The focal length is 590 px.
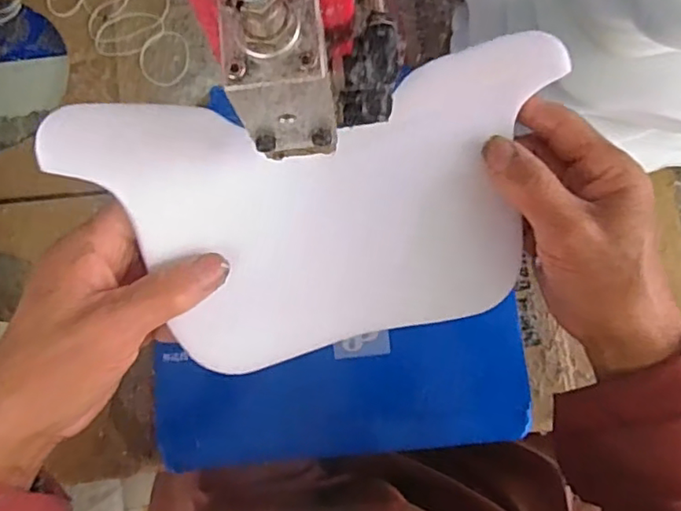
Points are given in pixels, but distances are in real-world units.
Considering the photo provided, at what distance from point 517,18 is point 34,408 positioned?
42.2 cm

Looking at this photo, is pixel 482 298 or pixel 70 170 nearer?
pixel 70 170

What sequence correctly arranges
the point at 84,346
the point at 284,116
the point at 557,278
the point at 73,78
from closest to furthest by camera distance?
the point at 284,116 < the point at 84,346 < the point at 557,278 < the point at 73,78

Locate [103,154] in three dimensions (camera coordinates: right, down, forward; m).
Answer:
(-0.107, -0.046, 0.268)

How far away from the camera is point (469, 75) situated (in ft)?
1.013

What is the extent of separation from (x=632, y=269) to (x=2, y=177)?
504mm

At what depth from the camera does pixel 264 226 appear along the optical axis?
12.22 inches

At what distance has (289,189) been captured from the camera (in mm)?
312

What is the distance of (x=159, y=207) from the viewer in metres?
0.288

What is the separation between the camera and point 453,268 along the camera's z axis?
321 mm

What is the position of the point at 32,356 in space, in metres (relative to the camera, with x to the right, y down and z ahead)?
(-0.129, 0.042, 0.250)

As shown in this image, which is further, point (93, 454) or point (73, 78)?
point (73, 78)

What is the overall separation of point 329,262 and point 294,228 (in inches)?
1.03

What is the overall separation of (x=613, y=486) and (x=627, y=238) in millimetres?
138

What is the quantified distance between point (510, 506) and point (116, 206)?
42.5 centimetres

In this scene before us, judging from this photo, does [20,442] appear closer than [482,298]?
Yes

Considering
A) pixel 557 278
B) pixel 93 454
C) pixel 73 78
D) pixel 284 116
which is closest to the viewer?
pixel 284 116

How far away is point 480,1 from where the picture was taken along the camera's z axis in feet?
1.573

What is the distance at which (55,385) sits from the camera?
0.824 ft

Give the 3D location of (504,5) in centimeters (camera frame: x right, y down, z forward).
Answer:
(12.9, -19.6, 46.7)

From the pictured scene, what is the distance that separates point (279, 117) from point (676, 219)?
1.365 feet

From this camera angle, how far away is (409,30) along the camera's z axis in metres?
0.545

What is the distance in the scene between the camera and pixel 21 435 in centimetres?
25.7
